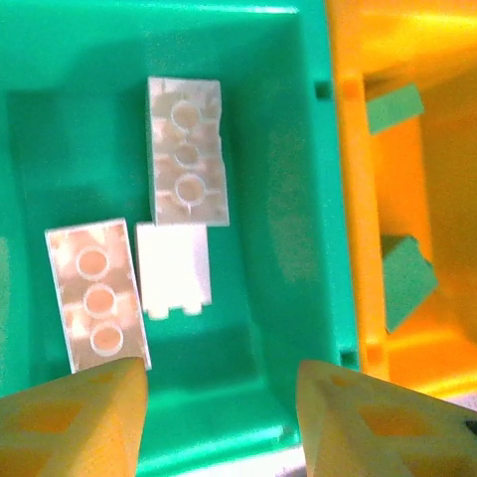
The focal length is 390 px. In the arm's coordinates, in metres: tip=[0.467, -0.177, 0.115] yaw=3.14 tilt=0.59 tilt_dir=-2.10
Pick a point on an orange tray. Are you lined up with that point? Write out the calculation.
Orange tray: at (473, 200)
Spot straight below the gripper: (163, 319)
Gap right in the image ≈ 0.156 m
Gap up in the image ≈ 0.056 m
Image right, in the arm's axes = (cos(yaw), sin(yaw)) = (cos(3.14), sin(3.14)) = (-1.000, 0.002)
Image up, in the arm's axes = (-sin(yaw), cos(yaw)) = (-0.002, -1.000)
Move = gap right * image right + gap up * image up = 0.156 * (-1.000, 0.002) + 0.056 * (-0.002, -1.000) = (-0.156, -0.056) m
Goal = tip + move = (0.467, -0.177) + (-0.156, -0.056) = (0.311, -0.233) m
Length of the move = sqrt((-0.156)^2 + (-0.056)^2) = 0.166 m
Lined up (within 0.02 m)? 0.166 >= 0.02, so no
